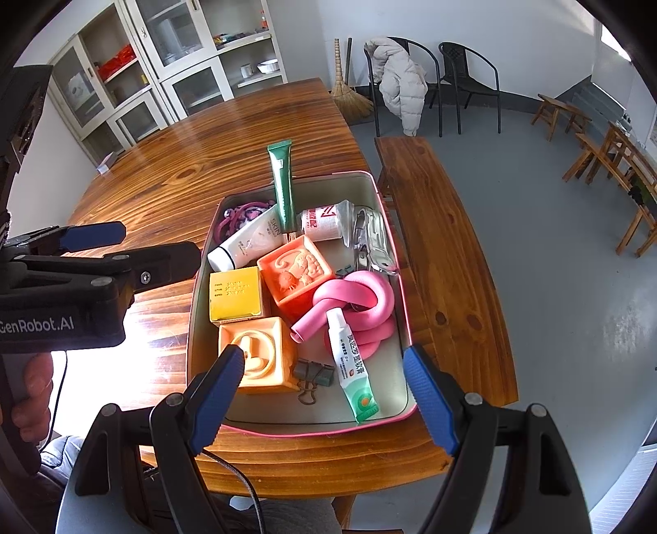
1. More than 10 centimetres between the camera and the pink knotted roll?
yep
2. I'm wondering how far the green tube at (x=282, y=185) is from point (x=331, y=439). Give it in centimetres. Roughly is fine. Number only.
24
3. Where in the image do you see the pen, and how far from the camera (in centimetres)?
not in frame
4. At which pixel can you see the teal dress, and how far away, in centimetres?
teal dress not found
5. What is the distance between the camera and the pink-rimmed grey container at (x=366, y=181) in centimetres? Roughly is fine. Number only.
25
6. Point (x=445, y=304) vs point (x=126, y=408): is the first one nearer the camera?
nope
